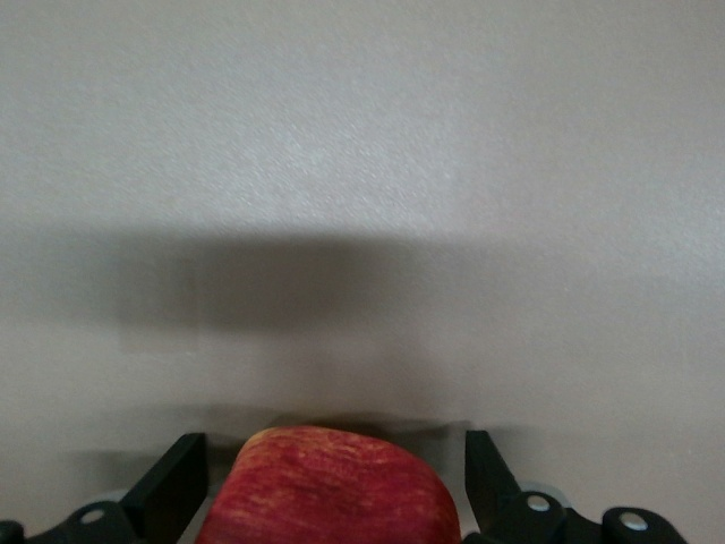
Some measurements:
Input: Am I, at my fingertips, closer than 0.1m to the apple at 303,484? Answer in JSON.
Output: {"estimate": true}
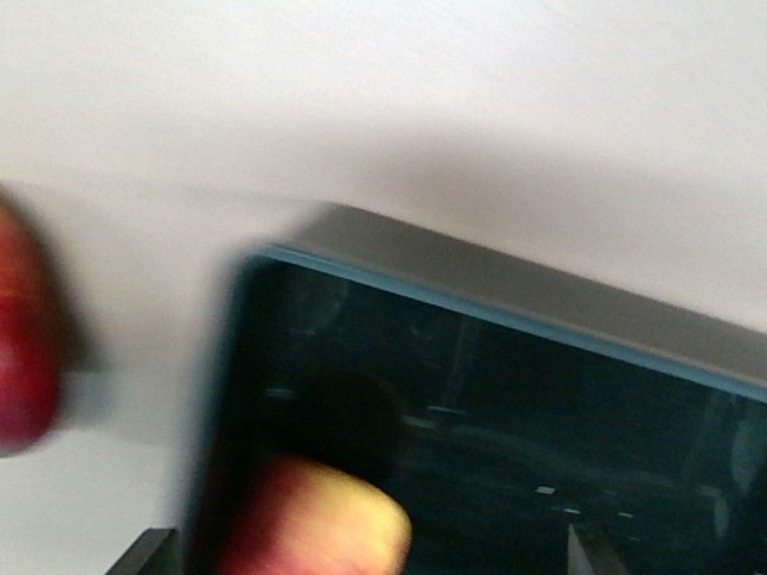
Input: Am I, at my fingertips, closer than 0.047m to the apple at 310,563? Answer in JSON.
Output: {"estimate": false}
